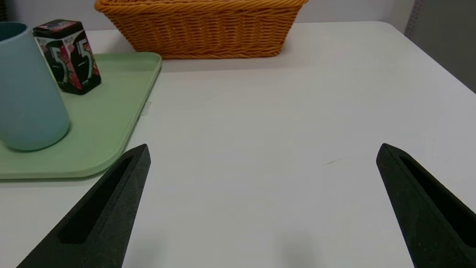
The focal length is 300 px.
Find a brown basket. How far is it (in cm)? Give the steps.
Pixel: (180, 28)
Opposite edges: (118, 29), (289, 29)
Span in the image = 289 − 118 = 171 px
Real span ≈ 24.2 cm
Depth = focal length × real span / span in the image = 300 × 24.2 / 171 = 42.5 cm
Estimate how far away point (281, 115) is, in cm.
33.6
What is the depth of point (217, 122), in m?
0.329
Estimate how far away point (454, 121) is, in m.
0.316
